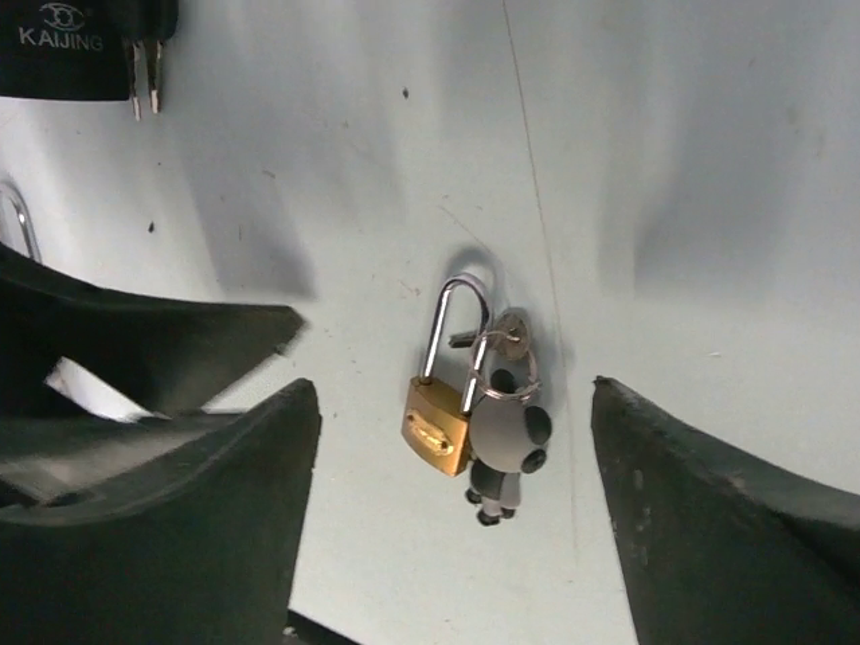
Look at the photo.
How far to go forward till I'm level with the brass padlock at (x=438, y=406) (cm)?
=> 2.5 cm
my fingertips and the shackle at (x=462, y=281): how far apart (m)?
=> 0.053 m
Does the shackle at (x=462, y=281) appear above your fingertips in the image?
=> yes
